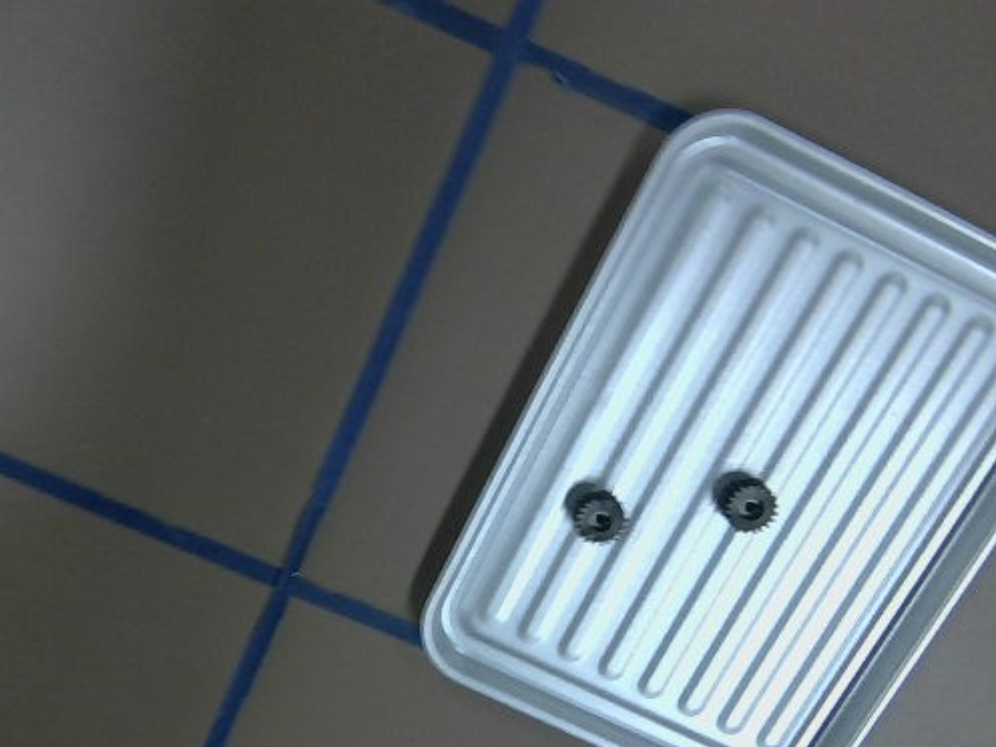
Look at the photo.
[INFO] the small dark toothed bearing gear at (743, 496) grip opening: 2 cm
[INFO] measured depth of the small dark toothed bearing gear at (743, 496): 39 cm
[INFO] depth of the ribbed metal tray at (788, 322): 38 cm
